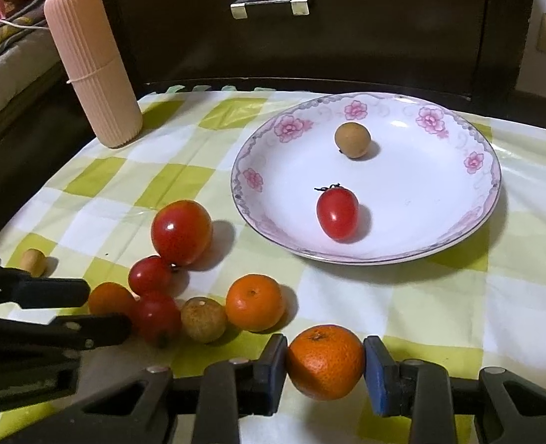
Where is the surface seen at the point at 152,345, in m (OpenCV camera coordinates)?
(-0.073, 0.071, 0.205)

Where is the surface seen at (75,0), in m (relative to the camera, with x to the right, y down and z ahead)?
(-0.191, -0.209, 0.267)

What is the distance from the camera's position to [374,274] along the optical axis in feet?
0.71

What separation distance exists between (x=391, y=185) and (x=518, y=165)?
10.8 cm

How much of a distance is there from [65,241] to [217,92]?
24.0 centimetres

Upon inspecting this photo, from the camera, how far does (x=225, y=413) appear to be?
0.227ft

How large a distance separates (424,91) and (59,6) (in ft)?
1.30

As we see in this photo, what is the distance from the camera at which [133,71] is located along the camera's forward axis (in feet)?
1.66

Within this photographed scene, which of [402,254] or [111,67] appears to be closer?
[402,254]

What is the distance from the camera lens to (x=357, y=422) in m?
0.16

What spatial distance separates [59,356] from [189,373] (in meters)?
0.08

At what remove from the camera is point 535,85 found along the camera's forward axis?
24.63 inches

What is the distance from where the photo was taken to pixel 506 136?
0.27 metres

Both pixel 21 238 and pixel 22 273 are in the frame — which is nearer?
pixel 22 273

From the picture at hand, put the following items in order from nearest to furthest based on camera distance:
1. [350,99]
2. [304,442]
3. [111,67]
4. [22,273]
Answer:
[304,442], [22,273], [350,99], [111,67]

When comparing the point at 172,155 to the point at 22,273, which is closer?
the point at 22,273

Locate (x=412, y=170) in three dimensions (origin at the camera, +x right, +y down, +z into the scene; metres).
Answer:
(0.104, -0.040, 0.265)

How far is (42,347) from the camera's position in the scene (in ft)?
0.42

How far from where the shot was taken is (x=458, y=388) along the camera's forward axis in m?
0.08

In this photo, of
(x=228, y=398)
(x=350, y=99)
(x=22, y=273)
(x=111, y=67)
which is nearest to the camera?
(x=228, y=398)

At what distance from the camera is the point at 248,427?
16.9cm

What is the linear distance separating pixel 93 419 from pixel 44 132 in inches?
19.21

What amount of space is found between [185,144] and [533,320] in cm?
32.9
